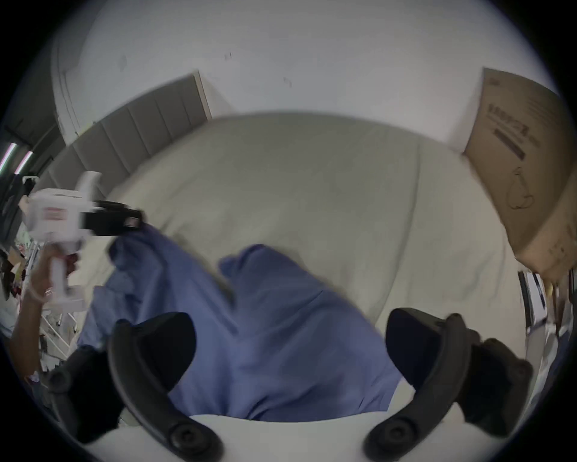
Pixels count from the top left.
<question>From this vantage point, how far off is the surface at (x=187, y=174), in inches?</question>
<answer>Approximately 15.8 in.</answer>
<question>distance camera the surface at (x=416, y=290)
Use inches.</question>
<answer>7.0 in or so.</answer>
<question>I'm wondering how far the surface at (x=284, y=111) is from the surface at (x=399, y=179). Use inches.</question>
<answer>Roughly 26.0 in in a straight line.</answer>
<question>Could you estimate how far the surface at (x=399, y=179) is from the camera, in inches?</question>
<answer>Approximately 12.3 in.</answer>
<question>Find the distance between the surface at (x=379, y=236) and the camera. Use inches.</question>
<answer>Estimated at 9.2 in.</answer>
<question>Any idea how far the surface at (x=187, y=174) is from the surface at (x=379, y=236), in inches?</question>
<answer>I get 18.7 in.</answer>
